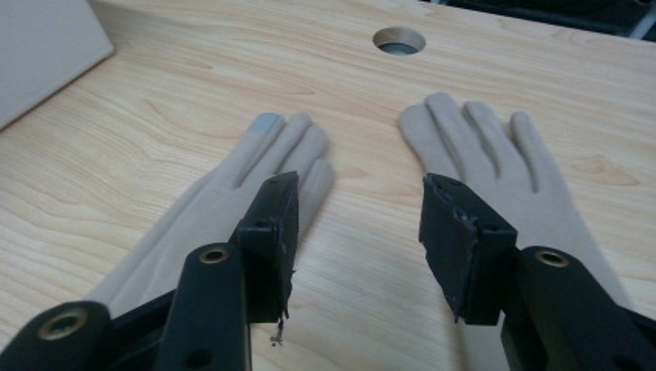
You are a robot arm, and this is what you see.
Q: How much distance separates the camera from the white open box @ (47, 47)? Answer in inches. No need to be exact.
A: Around 10 in
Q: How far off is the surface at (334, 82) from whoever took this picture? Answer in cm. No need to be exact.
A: Around 28 cm
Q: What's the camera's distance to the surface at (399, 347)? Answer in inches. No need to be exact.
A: Around 6 in
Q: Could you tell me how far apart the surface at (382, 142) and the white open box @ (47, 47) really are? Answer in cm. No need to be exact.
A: Around 27 cm
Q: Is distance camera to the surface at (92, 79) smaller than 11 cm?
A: No
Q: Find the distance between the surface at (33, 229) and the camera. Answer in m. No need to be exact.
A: Around 0.20 m
